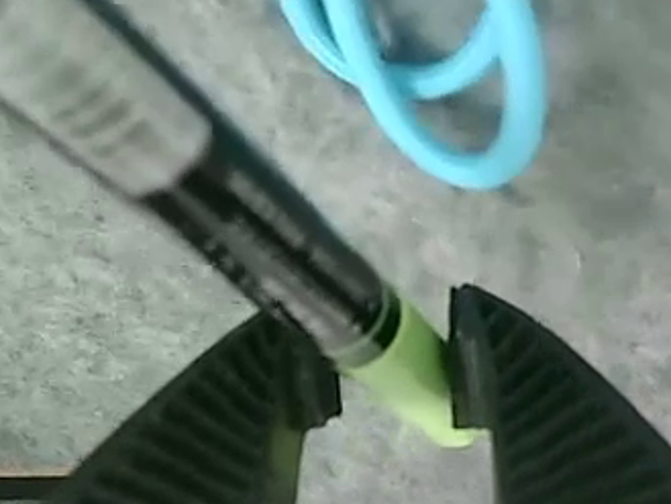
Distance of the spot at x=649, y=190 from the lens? That's 158 millimeters.
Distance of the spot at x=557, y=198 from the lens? That's 164 millimeters.
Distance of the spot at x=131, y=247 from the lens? That's 197 millimeters.
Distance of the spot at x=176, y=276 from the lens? That's 200 millimeters.
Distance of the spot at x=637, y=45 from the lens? That's 140 millimeters.
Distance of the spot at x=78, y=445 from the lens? That's 253 millimeters.
